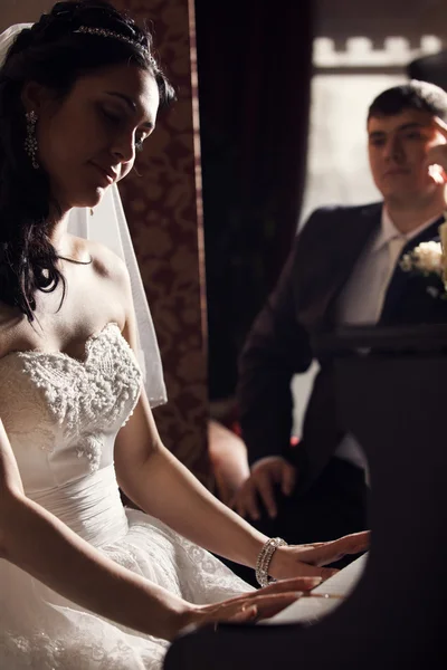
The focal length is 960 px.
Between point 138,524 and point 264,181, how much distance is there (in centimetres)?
410

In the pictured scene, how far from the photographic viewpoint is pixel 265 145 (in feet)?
18.7

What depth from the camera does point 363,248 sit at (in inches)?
140

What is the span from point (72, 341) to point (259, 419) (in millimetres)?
1840

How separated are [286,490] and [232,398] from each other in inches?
98.9

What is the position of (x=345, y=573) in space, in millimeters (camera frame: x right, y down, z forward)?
(166, 324, 1310)

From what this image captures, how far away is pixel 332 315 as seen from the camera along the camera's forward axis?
3.41 m

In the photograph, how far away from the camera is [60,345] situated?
5.37ft

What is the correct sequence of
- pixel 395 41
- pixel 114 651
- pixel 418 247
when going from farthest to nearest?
pixel 395 41
pixel 418 247
pixel 114 651

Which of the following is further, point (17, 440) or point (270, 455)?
point (270, 455)

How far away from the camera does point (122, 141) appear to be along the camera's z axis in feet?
5.22

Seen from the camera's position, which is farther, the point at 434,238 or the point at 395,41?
the point at 395,41

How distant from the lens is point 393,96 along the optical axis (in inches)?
131

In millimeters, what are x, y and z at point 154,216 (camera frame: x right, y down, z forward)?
(-192, -333, 2699)

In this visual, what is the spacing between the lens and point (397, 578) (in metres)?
0.98

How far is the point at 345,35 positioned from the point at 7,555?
16.3 feet

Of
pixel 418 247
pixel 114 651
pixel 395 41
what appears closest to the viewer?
pixel 114 651

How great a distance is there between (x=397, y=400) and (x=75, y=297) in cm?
87

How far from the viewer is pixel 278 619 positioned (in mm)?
1036

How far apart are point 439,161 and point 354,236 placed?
0.46 meters

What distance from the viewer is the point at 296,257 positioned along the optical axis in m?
3.60

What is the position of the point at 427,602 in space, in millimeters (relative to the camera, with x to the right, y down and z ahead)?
(210, 275, 992)

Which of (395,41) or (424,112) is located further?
(395,41)
